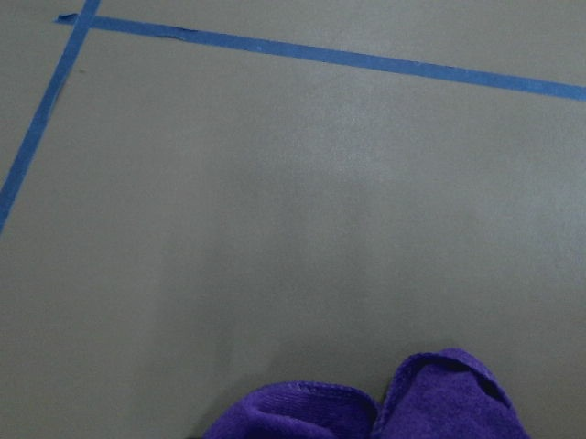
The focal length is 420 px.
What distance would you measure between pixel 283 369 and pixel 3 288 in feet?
0.480

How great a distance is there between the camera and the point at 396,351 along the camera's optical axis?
20.6cm

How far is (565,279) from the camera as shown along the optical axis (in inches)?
8.64

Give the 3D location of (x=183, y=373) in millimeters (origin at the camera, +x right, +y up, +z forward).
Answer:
(-52, -74, 201)

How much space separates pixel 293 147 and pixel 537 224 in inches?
5.50

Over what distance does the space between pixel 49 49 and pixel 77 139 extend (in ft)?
0.223

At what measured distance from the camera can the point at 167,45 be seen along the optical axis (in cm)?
26.2

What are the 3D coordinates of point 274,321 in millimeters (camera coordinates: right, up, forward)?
(-10, -51, 210)

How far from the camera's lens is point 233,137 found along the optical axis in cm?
24.2

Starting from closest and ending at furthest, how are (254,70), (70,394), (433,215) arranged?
(70,394) → (433,215) → (254,70)

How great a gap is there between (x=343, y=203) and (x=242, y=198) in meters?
0.055

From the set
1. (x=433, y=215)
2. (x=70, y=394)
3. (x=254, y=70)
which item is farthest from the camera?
(x=254, y=70)

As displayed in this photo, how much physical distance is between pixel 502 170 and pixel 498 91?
53 mm

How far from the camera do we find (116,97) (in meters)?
0.249

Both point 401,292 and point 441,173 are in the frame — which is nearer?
point 401,292

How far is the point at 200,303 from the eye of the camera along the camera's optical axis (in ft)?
0.695

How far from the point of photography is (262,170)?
9.29 inches

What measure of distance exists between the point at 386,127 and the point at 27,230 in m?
0.204

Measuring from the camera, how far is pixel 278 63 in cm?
25.9

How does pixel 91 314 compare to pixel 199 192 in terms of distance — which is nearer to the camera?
pixel 91 314

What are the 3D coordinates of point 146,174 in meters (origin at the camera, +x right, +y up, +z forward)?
(-0.082, 0.024, 0.234)

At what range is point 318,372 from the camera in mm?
202
